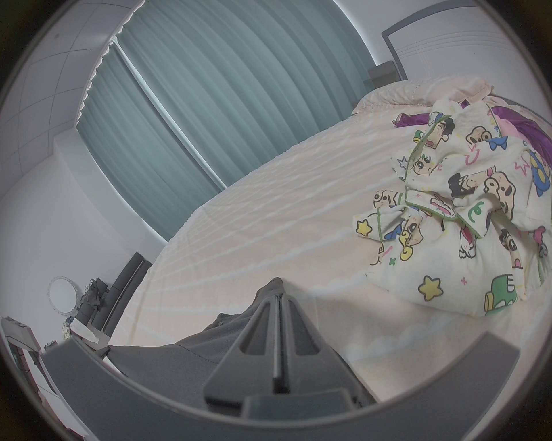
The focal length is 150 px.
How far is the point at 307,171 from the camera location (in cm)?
46.5

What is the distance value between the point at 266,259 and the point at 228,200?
603 millimetres

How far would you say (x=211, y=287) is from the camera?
0.965ft

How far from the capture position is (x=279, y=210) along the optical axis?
37.2 centimetres

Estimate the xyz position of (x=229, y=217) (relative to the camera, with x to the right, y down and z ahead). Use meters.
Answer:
(-0.178, -0.013, 0.562)

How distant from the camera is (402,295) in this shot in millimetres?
104

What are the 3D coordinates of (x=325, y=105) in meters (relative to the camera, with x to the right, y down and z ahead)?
(0.404, -0.940, 1.002)

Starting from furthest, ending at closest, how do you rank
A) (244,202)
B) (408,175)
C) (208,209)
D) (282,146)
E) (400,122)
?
(282,146) → (208,209) → (244,202) → (400,122) → (408,175)

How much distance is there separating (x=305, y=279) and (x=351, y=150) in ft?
1.303

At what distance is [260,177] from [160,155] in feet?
4.415

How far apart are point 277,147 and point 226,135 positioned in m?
0.471

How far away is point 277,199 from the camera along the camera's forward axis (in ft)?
1.397

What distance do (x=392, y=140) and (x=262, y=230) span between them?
1.346 ft

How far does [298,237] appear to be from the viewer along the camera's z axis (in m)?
0.261

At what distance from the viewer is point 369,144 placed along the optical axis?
35.7 cm

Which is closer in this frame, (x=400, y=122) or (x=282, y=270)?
(x=282, y=270)

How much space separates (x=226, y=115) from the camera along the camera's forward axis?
1080 millimetres

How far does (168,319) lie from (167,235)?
7.381 ft

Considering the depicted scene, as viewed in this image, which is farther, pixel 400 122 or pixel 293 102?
pixel 293 102

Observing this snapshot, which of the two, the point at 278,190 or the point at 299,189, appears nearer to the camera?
the point at 299,189

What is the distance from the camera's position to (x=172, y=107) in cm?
99.8

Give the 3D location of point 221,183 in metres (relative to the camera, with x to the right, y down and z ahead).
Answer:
(-0.559, -0.381, 1.465)

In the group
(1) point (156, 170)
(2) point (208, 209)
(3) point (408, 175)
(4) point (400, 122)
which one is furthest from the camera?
(1) point (156, 170)
